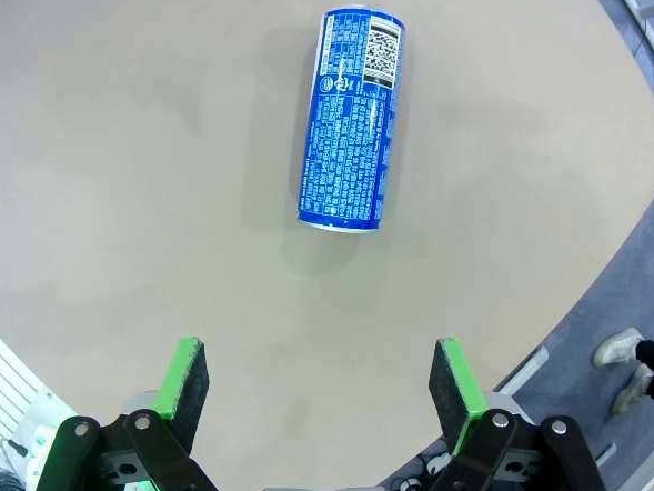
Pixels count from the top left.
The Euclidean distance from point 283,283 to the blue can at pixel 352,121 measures 12.8 centimetres.
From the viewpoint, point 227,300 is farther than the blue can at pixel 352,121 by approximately 6.8 centimetres.
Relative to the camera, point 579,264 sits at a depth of 32.0 centimetres.
